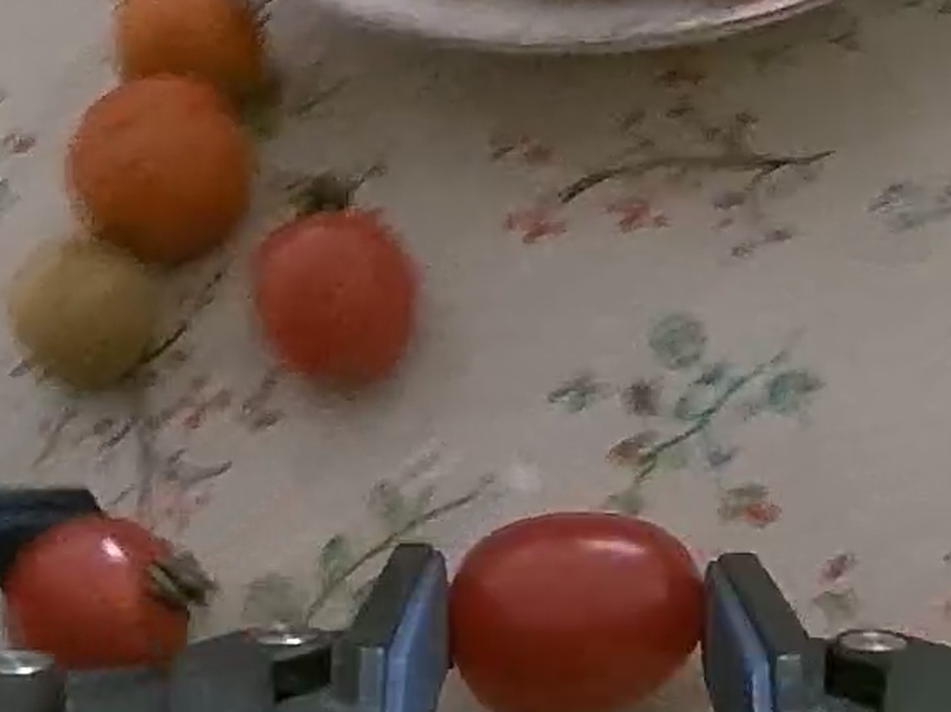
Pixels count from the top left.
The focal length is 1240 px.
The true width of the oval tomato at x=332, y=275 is 2.8 cm.
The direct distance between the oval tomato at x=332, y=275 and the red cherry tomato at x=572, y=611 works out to 8.6 cm.
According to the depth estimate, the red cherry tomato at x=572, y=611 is 13.4 cm from the camera.
